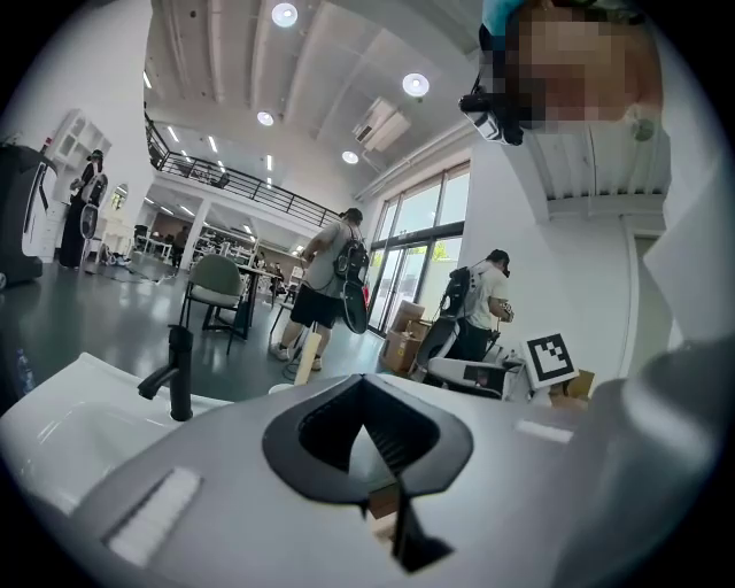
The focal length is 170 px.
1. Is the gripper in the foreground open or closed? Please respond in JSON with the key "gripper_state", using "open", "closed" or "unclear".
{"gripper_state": "unclear"}
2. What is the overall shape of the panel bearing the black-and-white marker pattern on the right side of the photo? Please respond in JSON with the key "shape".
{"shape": "square"}
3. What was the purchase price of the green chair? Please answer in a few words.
Cannot be determined from the photo.
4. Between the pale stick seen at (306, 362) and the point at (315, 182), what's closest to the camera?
That's the pale stick seen at (306, 362).
